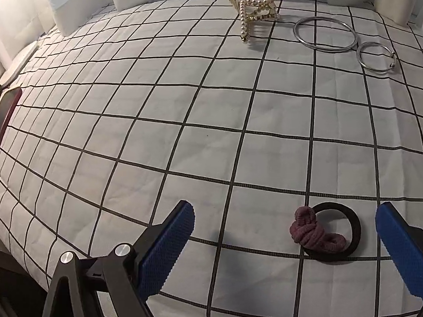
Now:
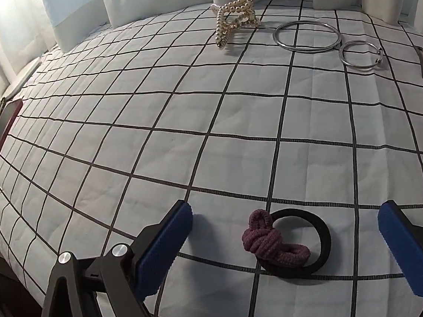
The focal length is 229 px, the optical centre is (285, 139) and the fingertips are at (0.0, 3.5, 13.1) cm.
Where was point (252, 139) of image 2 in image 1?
[287, 137]
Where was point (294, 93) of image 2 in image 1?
[321, 94]
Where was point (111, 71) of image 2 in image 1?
[124, 58]
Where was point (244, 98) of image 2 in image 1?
[274, 96]
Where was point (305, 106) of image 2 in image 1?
[332, 107]
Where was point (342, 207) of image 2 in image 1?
[367, 200]
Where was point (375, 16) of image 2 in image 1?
[386, 15]
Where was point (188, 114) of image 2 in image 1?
[220, 110]
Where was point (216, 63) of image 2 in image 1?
[240, 57]
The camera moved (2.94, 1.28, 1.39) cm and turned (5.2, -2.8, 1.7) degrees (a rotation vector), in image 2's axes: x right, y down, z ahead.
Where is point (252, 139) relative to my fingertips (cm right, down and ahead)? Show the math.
Match in image 1: (287, 137)
Lens distortion: small
Corrected for the turn = (287, 137) rotated by (-5.2, 2.8, -1.7) degrees = (298, 158)
Shift in x = 298 - 252 = 46 px
Pixels from centre = 298 - 285 = 13 px
Depth = (focal length · move right - pixels from centre · move ahead) / shift = (229 · 2.94 - 13 · 1.39) / 46 = (673.26 - 18.07) / 46 = 655.19 / 46 = 14.2 cm
Right of the camera = (x - centre x) · depth / focal length = (252 - 285) · 14.2 / 229 = -2.0 cm
Down from the camera = (y - centre y) · depth / focal length = (139 - 139) · 14.2 / 229 = 0.0 cm
Offset = (right, down, depth) - fingertips = (-2.0, 0.0, 14.2) - (0.0, 3.5, 13.1) = (-2.0, -3.5, 1.1) cm
If I closed now, would that point be between the fingertips? no
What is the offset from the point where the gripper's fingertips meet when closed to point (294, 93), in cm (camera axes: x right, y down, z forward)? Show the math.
Match in image 1: (321, 94)
Lens distortion: small
Corrected for the turn = (321, 94) rotated by (-5.2, 2.8, -1.7) degrees = (331, 114)
Shift in x = 331 - 294 = 37 px
Pixels from centre = 331 - 285 = 46 px
Depth = (focal length · move right - pixels from centre · move ahead) / shift = (229 · 2.94 - 46 · 1.39) / 37 = (673.26 - 63.94) / 37 = 609.32 / 37 = 16.5 cm
Right of the camera = (x - centre x) · depth / focal length = (294 - 285) · 16.5 / 229 = 0.6 cm
Down from the camera = (y - centre y) · depth / focal length = (93 - 139) · 16.5 / 229 = -3.3 cm
Offset = (right, down, depth) - fingertips = (0.6, -3.3, 16.5) - (0.0, 3.5, 13.1) = (0.6, -6.8, 3.4) cm
If I closed now, would that point be between the fingertips? no
